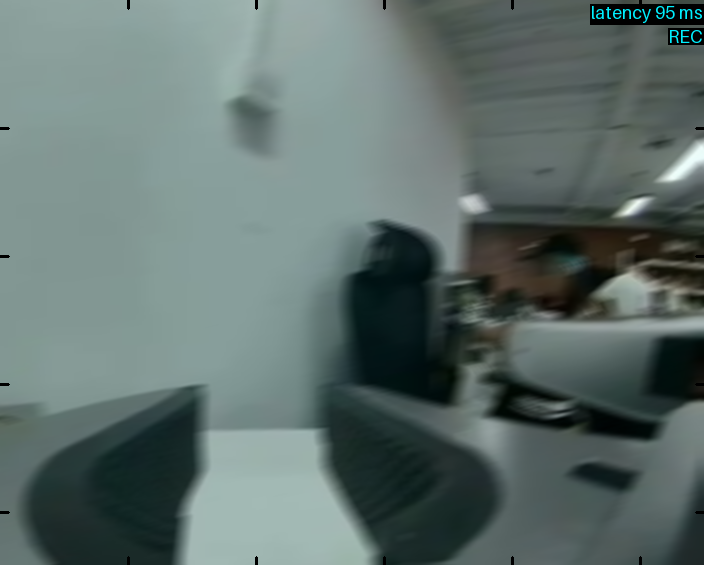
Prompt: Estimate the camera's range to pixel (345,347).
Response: About 90.2 cm

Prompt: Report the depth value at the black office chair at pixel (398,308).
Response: About 84.7 cm

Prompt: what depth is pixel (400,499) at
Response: About 8.1 cm

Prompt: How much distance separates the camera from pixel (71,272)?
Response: About 27.3 cm

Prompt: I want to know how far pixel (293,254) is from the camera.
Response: About 64.8 cm

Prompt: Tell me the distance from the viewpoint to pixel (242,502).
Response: About 27.6 cm

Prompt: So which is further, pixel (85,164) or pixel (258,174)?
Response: Pixel (258,174)

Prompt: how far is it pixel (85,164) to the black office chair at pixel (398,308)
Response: About 78.0 cm

